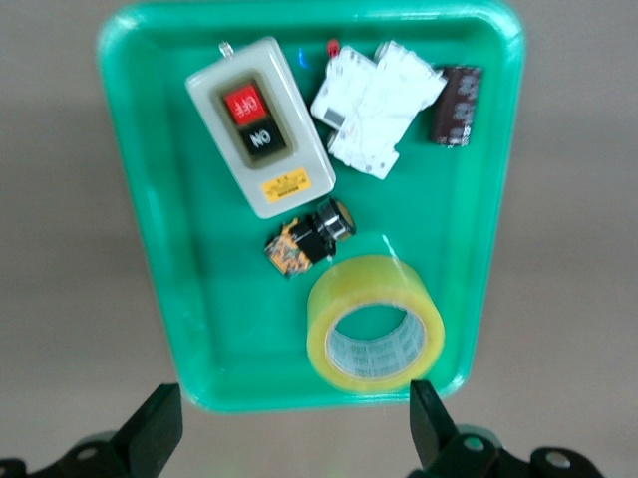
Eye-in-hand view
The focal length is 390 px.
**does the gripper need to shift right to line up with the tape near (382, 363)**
yep

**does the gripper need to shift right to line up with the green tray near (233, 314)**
nope

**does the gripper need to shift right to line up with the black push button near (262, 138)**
nope

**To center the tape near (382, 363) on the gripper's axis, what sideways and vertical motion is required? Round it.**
6 centimeters right, 6 centimeters down

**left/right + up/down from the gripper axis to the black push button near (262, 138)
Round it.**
3 centimeters left, 12 centimeters up

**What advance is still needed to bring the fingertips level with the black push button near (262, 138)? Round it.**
approximately 8 centimeters

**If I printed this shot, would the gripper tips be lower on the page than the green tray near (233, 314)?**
yep

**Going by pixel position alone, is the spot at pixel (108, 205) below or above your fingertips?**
above

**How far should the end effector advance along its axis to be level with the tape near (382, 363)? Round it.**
approximately 17 centimeters

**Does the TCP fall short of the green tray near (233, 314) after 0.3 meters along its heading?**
nope

